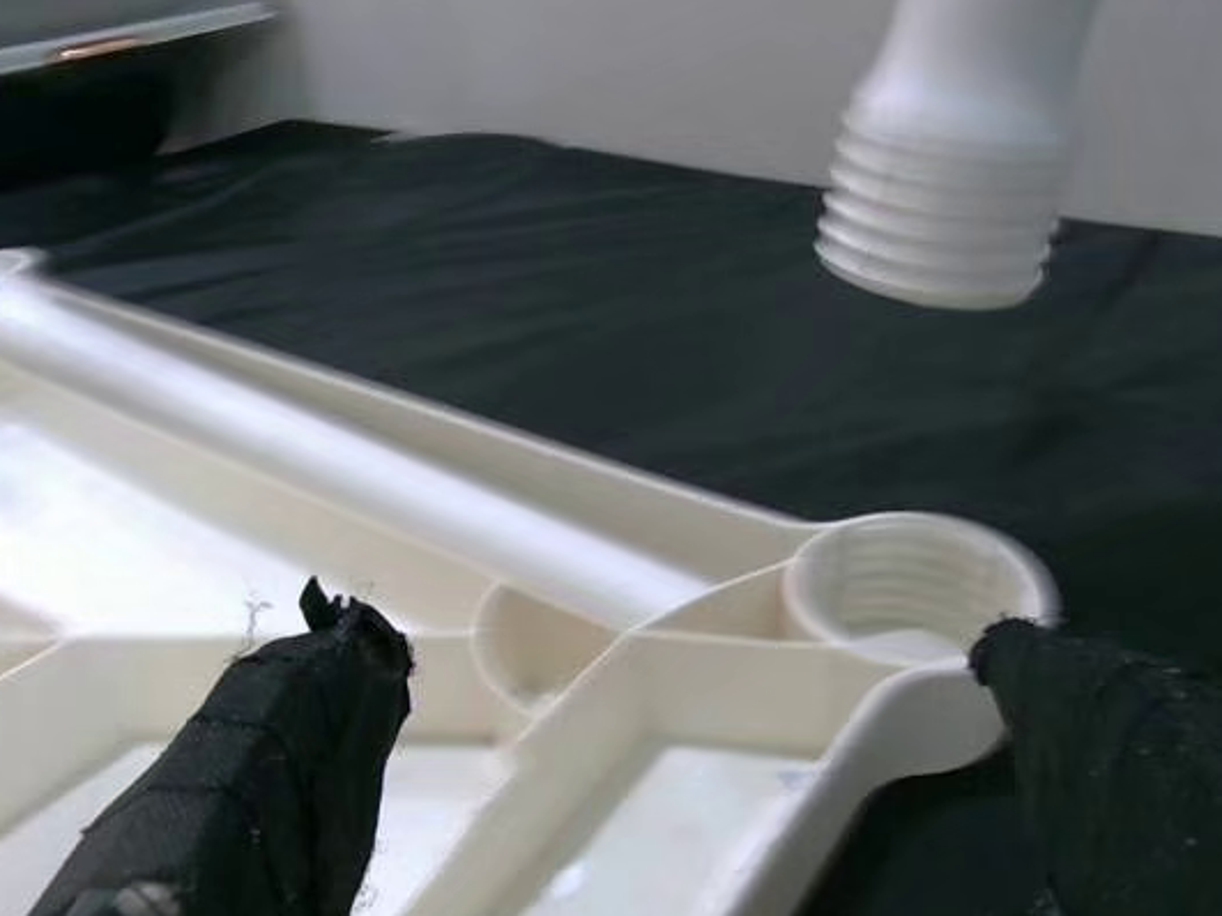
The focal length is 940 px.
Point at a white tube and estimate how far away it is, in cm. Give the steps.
Location: (953, 148)
Edges: (847, 113), (1066, 156)
Span in the image = √((1066 − 847)² + (156 − 113)²) = 223 px
Real span ≈ 5.6 cm
Distance = focal length × real span / span in the image = 940 × 5.6 / 223 = 23.6 cm
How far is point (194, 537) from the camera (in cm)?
30.3
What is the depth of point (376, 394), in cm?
31.1
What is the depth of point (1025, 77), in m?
0.230
